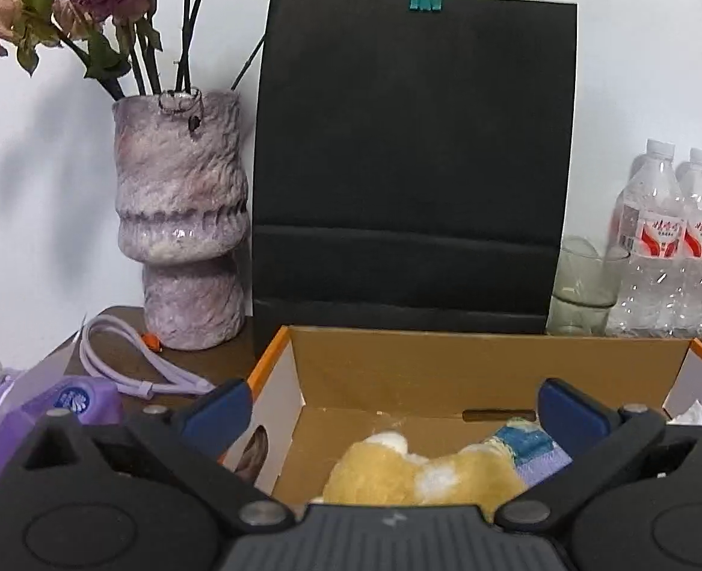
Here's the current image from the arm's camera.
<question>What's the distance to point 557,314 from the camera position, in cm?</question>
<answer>It's 43.1 cm away.</answer>
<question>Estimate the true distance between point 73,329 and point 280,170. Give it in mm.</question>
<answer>Just about 450 mm.</answer>
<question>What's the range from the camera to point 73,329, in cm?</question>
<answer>Looks like 57.4 cm.</answer>
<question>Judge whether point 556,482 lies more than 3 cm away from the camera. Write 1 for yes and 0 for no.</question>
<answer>1</answer>
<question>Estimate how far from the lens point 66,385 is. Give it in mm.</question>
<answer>Point 66,385 sits about 229 mm away.</answer>
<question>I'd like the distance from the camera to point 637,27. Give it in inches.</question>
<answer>It's about 14.0 in away.</answer>
